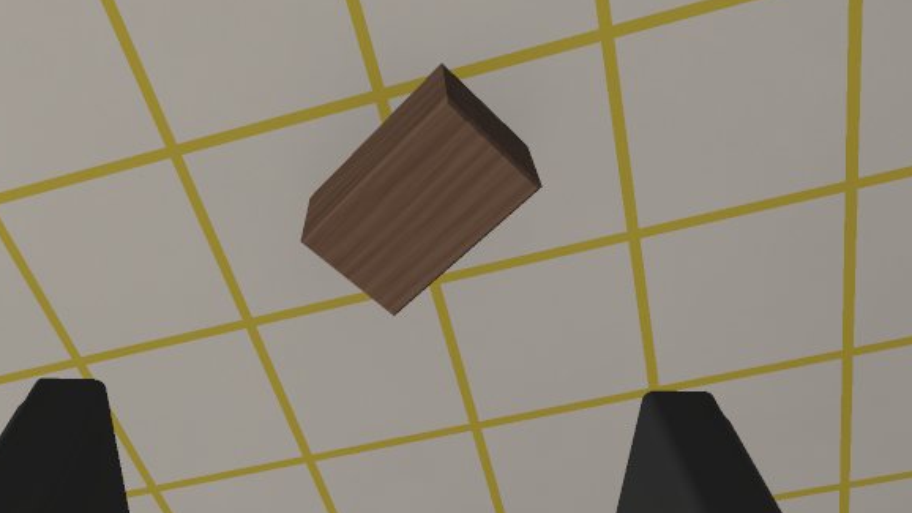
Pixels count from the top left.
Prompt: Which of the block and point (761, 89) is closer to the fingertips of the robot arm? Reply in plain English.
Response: Looking at the block and point (761, 89), the one closer to the robot's fingers is the block.

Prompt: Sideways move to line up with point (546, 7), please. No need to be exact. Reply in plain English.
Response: Taken left-right from the claw, point (546, 7) is located 28 mm to the right.

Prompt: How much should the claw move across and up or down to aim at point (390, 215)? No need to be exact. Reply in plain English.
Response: Aiming the tool tip at point (390, 215) without moving forward requires 2 mm to the right and 13 mm up.

